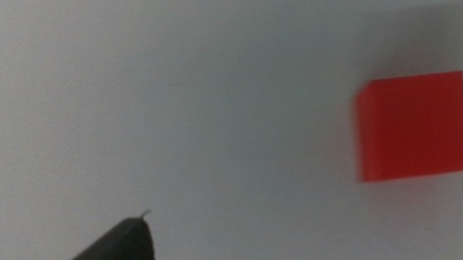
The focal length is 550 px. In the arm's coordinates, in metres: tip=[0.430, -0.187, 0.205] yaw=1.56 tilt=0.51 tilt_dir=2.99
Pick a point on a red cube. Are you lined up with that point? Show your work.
Red cube: at (416, 133)
Spot straight below the gripper: (292, 207)
Gap right in the image ~ 0.059 m
Gap up in the image ~ 0.035 m
Image right, in the arm's axes = (cos(yaw), sin(yaw)) = (cos(1.56), sin(1.56)) = (0.011, 1.000)
Image up, in the arm's axes = (-sin(yaw), cos(yaw)) = (-1.000, 0.011)
Move = gap right * image right + gap up * image up = 0.059 * (0.011, 1.000) + 0.035 * (-1.000, 0.011) = (-0.034, 0.059) m
New position = tip + move = (0.430, -0.187) + (-0.034, 0.059) = (0.396, -0.128) m
Length of the move = sqrt((-0.034)**2 + 0.059**2) = 0.068 m
Lined up (within 0.02 m)? 0.068 >= 0.02, so no
